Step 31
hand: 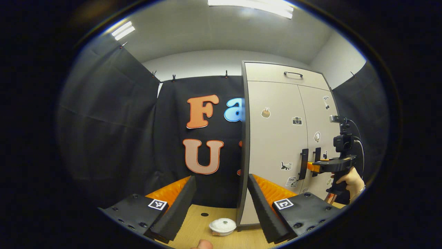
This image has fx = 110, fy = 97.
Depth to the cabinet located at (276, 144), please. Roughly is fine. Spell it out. Thirty-nine centimetres
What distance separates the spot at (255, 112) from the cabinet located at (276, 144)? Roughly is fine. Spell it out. Seventeen centimetres
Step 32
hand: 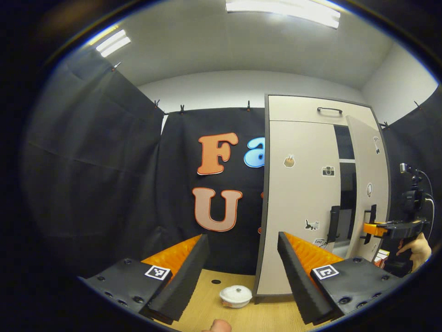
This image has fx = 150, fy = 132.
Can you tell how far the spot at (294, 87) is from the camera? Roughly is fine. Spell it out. One hundred fifty-five centimetres
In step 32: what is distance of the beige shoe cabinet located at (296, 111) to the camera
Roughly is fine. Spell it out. Forty-nine centimetres
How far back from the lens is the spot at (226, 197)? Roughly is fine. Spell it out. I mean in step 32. Ninety-three centimetres
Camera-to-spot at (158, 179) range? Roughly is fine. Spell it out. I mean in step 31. Seventy-seven centimetres
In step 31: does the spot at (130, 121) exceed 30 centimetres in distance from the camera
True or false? True
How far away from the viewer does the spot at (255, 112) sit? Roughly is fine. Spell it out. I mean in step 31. Forty-three centimetres
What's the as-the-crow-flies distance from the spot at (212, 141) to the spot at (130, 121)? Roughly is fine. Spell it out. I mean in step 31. Sixty-nine centimetres
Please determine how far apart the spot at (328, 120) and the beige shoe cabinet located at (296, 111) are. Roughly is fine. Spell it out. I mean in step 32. Fourteen centimetres
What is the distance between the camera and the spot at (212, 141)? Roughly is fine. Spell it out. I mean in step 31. Eighty-six centimetres
